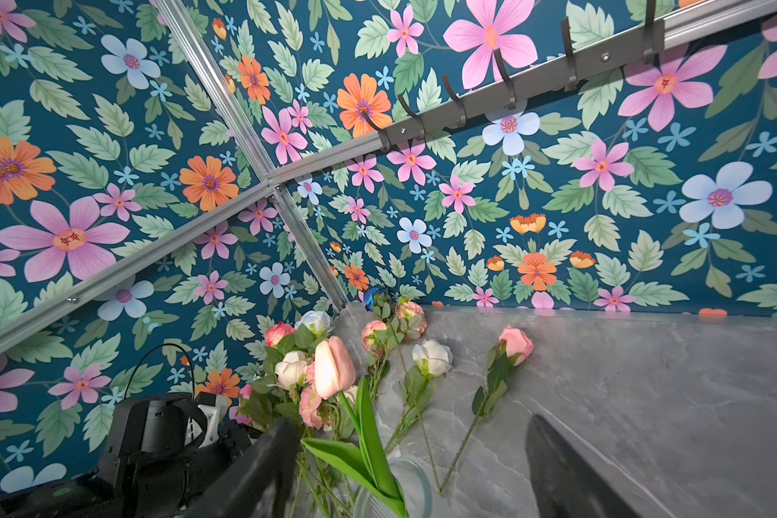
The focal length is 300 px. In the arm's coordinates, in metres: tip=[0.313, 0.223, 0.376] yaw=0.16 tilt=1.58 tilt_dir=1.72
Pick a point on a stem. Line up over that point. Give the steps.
Stem: at (487, 395)
Spot straight below the gripper: below the image
Offset right in the image ≈ 0.010 m
Offset up in the image ≈ 0.280 m
Image right, in the arm's axes = (cos(yaw), sin(yaw)) = (cos(0.16), sin(0.16)) = (0.987, 0.159)
Image up, in the arm's axes = (-sin(yaw), cos(yaw)) = (-0.159, 0.987)
Move = offset right × image right + offset up × image up = 0.010 × (0.987, 0.159) + 0.280 × (-0.159, 0.987) = (-0.035, 0.278) m
Goal = tip + move = (0.313, 0.223) + (-0.035, 0.278) = (0.278, 0.501) m
Distance to move = √((-0.035)² + 0.278²) = 0.280 m
Lined up before moving (within 0.02 m)? 0.280 ≥ 0.02, so no
